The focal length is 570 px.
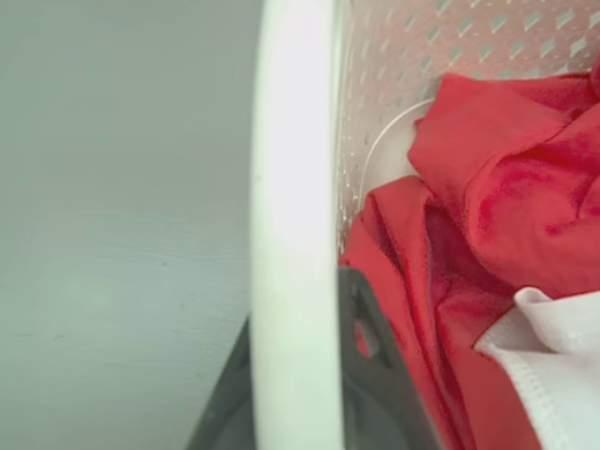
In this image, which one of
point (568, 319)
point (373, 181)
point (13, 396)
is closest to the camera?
point (568, 319)

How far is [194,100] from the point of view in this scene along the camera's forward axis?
15.40 inches

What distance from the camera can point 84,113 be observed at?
38.2 cm

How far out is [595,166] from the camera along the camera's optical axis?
0.180m

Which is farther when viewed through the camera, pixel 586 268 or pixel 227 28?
pixel 227 28

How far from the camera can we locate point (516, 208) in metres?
0.172

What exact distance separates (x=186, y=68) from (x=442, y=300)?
28.5 centimetres

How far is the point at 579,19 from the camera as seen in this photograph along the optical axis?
0.677ft

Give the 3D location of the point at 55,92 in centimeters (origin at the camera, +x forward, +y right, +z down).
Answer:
(38.4, -16.2, -8.8)

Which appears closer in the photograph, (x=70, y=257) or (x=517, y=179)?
(x=517, y=179)

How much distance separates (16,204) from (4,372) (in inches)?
4.14

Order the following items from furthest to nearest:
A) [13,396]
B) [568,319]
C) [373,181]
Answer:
[13,396] > [373,181] > [568,319]

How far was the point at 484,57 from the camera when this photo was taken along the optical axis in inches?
8.49

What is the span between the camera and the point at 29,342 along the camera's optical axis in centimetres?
33.6

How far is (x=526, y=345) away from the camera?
0.155 meters

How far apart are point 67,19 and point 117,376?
0.246 m

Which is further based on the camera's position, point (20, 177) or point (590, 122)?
point (20, 177)

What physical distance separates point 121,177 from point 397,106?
8.78 inches

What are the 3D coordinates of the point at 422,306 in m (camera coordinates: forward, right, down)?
(0.165, 0.037, 0.024)

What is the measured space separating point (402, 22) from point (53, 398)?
0.286 meters

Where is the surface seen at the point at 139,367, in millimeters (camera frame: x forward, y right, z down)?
(337, -97, 87)

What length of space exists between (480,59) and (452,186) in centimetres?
6.6

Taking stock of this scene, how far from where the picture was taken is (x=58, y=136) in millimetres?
376
